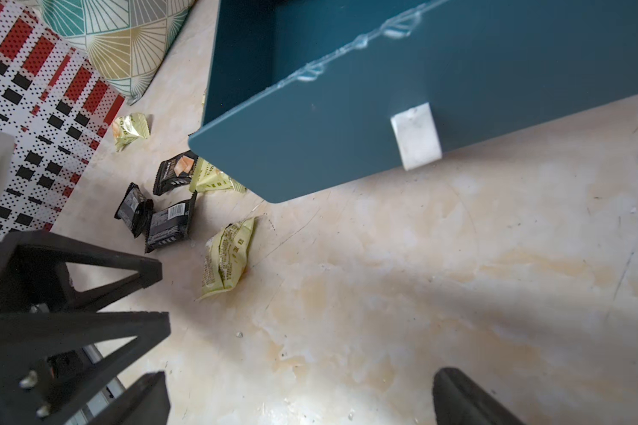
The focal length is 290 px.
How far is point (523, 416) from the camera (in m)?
0.149
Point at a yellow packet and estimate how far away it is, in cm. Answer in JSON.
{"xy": [227, 246], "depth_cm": 26.2}
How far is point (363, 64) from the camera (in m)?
0.099
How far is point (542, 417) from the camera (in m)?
0.145
